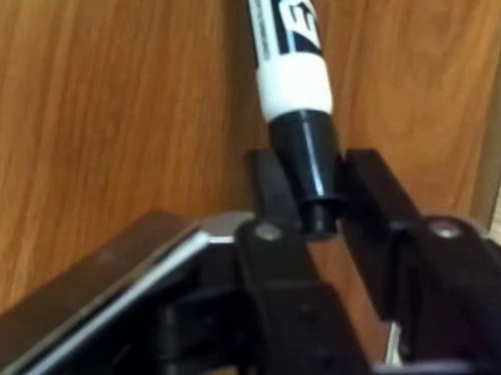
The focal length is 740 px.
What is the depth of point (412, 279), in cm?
12.6
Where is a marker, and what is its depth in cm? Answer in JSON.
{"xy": [295, 90], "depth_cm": 17.3}
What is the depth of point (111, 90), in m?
0.210
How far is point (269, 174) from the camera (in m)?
0.161
